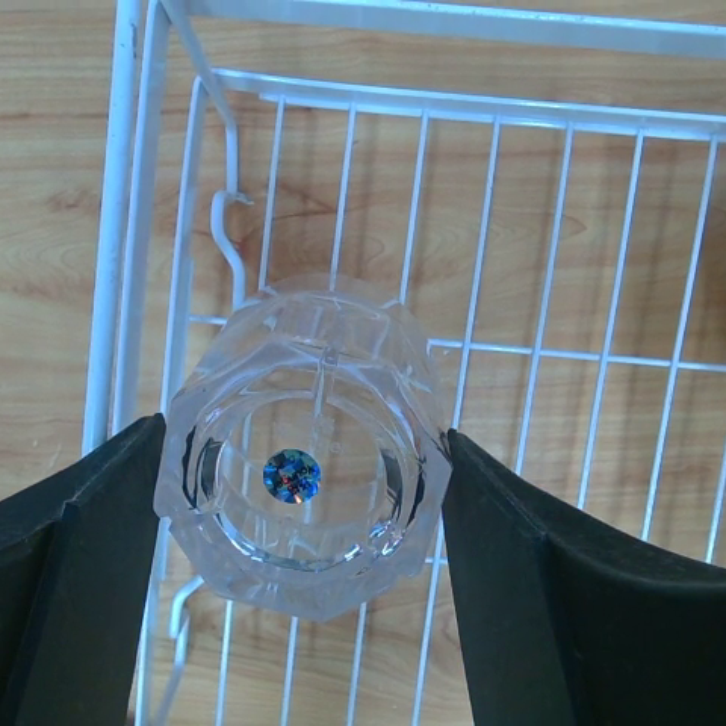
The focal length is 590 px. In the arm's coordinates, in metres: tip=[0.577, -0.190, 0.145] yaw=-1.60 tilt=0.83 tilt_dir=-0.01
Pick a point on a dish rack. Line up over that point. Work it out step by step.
Dish rack: at (142, 29)
Spot straight below the gripper: (315, 399)
Gap right in the picture ≈ -0.037 m
Gap up in the picture ≈ 0.093 m
Picture right, in the arm's axes = (cos(yaw), sin(yaw)) = (cos(-1.60), sin(-1.60)) = (-0.029, -1.000)
Picture up, in the arm's axes = (-sin(yaw), cos(yaw)) = (1.000, -0.029)
Move = gap right * picture right + gap up * picture up = -0.037 * (-0.029, -1.000) + 0.093 * (1.000, -0.029) = (0.094, 0.034) m
Target = tip + move = (0.577, -0.190) + (0.094, 0.034) = (0.671, -0.156) m
Distance to move = sqrt(0.094^2 + 0.034^2) = 0.100 m
Lined up already (within 0.02 m)? 0.100 >= 0.02, so no
